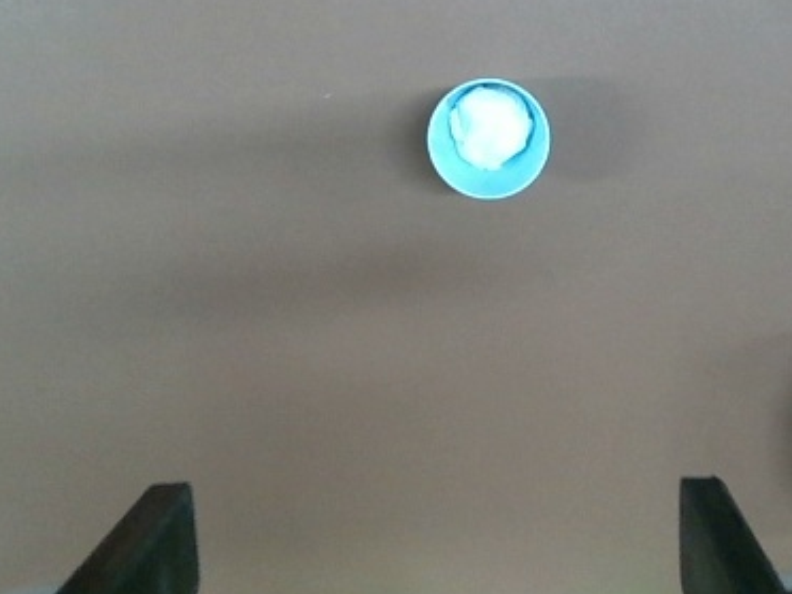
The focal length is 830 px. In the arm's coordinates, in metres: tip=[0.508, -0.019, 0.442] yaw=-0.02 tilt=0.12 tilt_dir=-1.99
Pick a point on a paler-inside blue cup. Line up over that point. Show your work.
Paler-inside blue cup: pixel (490, 137)
Where the gripper would land: (500, 142)
Error right in the image ≈ -0.007 m
Error up in the image ≈ 0.004 m
Image right, in the arm's axes = (cos(yaw), sin(yaw)) = (cos(-0.02), sin(-0.02)) = (1.000, -0.020)
Image up, in the arm's axes = (-sin(yaw), cos(yaw)) = (0.020, 1.000)
Move = error right · image right + error up · image up = -0.007 · (1.000, -0.020) + 0.004 · (0.020, 1.000) = (-0.007, 0.004) m
New position = tip + move = (0.508, -0.019) + (-0.007, 0.004) = (0.501, -0.015) m
Length of the move = √((-0.007)² + 0.004²) = 0.008 m
Lined up before moving (within 0.02 m)? 0.008 < 0.02, so yes
